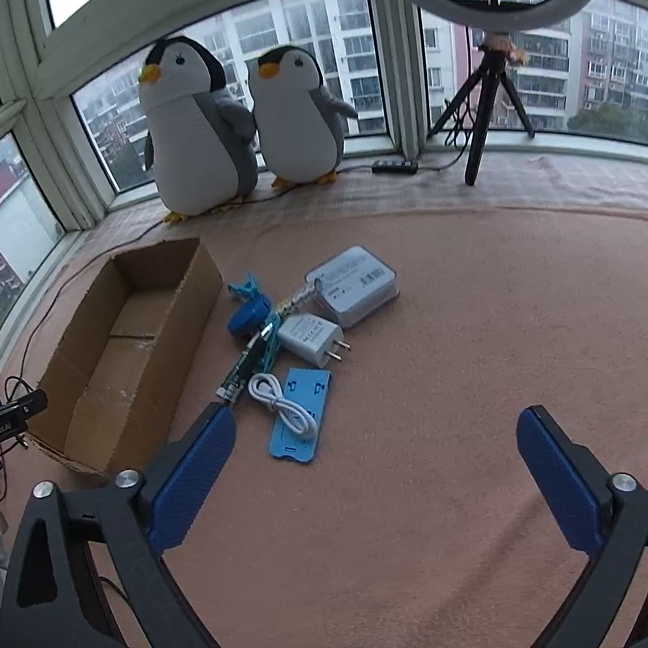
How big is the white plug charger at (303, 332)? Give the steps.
Real size ~ 5.2 cm
Edge pixels: (283, 322), (335, 350)
Apparent size = sqrt((335 - 283)**2 + (350 - 322)**2) = 59 px
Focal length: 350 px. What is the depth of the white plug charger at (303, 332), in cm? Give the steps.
Depth = focal length * real size / apparent size = 350 * 5.2 / 59 = 30.8 cm
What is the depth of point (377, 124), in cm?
53.3
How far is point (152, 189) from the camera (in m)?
0.60
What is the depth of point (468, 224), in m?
0.39
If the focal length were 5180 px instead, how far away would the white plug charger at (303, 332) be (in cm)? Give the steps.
Depth = focal length * real size / apparent size = 5180 * 5.2 / 59 = 456.5 cm
